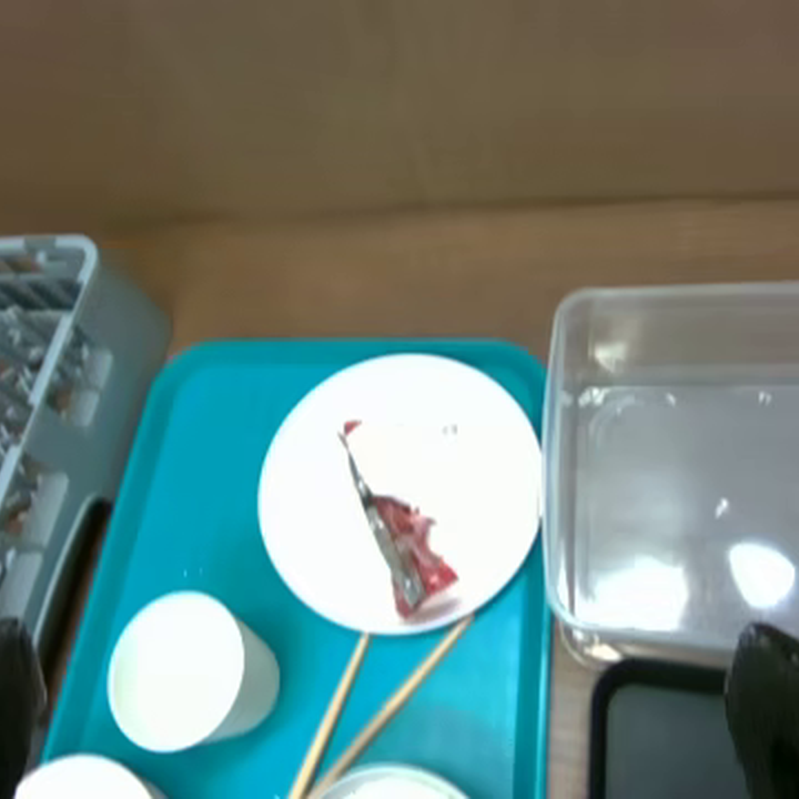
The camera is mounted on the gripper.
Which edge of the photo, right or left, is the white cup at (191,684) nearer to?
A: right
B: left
B
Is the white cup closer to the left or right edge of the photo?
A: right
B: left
B
